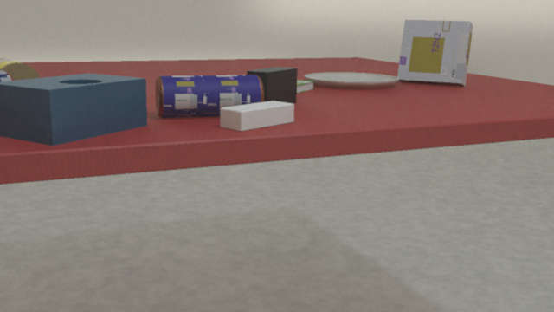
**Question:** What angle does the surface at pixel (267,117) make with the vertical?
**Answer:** 0°

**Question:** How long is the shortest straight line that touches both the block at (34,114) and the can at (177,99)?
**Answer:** 3.3 cm

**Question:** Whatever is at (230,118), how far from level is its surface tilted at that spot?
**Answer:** 90°

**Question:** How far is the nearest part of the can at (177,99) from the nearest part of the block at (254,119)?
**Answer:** 1.5 cm

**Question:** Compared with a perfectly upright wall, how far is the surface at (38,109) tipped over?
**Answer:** 0°

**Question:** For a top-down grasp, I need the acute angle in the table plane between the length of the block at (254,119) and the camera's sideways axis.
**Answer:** 47°

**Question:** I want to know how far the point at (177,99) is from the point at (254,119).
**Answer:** 11.0 cm

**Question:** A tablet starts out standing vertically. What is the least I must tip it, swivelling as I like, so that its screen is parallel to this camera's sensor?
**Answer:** 13°

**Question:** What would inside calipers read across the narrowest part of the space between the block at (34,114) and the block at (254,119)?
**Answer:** 8.7 cm

